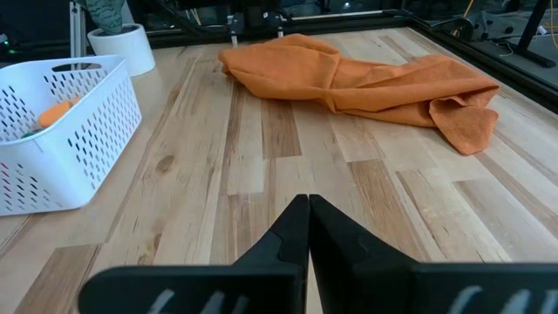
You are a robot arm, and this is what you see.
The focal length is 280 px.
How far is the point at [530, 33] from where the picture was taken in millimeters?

Around 3288 mm.

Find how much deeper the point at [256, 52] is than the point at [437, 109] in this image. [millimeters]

Roughly 122 mm.

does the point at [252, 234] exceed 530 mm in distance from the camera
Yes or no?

no

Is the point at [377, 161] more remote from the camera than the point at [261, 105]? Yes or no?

no

